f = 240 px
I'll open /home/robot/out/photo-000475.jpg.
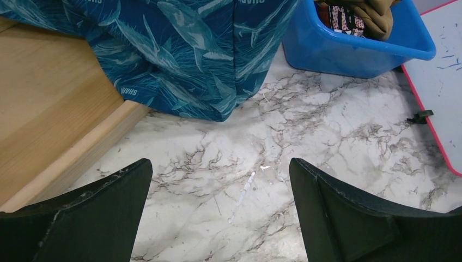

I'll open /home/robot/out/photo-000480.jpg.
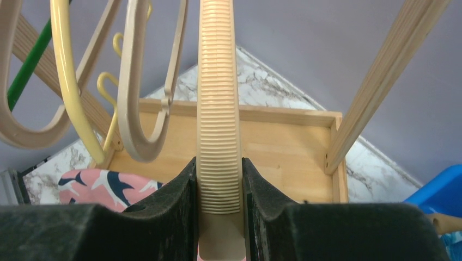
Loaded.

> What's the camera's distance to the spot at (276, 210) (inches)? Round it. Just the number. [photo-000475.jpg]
14
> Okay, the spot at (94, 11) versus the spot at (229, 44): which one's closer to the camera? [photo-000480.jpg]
spot at (229, 44)
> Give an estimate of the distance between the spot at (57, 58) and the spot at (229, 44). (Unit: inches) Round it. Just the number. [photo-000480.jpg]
5
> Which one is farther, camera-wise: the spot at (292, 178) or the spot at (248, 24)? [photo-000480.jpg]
spot at (248, 24)
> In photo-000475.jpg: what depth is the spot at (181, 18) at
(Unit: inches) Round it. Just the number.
9
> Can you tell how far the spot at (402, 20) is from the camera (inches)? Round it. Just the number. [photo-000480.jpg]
9
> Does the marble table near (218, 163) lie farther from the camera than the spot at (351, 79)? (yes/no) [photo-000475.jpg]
no
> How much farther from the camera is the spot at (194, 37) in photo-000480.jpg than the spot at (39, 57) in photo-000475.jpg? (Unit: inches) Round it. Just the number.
15
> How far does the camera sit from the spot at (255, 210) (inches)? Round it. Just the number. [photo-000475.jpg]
14
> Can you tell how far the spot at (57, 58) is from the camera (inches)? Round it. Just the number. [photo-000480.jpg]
6
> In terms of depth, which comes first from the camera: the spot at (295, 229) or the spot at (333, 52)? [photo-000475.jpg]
spot at (295, 229)
